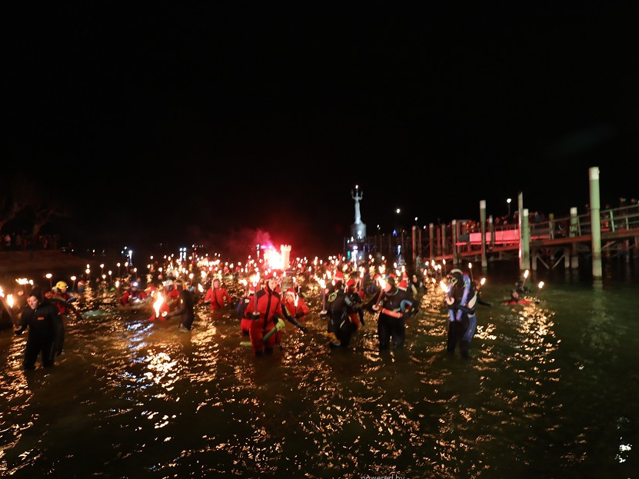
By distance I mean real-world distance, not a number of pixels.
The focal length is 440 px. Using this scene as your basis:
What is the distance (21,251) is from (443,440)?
49857 millimetres

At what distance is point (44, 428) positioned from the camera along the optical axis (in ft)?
19.6

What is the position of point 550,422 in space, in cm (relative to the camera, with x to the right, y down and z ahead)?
(306, 243, 597)

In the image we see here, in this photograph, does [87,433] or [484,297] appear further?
[484,297]

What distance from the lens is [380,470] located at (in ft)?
16.0

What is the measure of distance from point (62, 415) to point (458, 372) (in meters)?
6.60

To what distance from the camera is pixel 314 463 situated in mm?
5019

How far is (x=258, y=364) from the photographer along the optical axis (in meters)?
9.07

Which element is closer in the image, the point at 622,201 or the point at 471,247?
the point at 622,201

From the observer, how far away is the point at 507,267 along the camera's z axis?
39868mm

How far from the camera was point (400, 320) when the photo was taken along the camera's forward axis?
32.1ft

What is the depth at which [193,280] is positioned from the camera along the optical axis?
25702 mm

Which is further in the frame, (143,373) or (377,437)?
(143,373)

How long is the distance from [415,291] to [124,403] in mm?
14784

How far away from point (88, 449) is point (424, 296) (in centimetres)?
1645

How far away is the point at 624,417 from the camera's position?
6073 mm

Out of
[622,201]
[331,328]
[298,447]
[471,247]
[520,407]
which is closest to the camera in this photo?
[298,447]

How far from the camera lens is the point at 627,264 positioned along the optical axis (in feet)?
107

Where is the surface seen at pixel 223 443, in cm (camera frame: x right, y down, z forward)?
(-121, 257, 554)

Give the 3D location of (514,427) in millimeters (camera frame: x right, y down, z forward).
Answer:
(2522, 2451, 5833)

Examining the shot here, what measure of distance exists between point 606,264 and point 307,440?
3806 centimetres

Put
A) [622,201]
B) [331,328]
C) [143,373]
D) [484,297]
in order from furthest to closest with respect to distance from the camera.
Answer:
[622,201] → [484,297] → [331,328] → [143,373]

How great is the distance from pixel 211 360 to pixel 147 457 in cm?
421
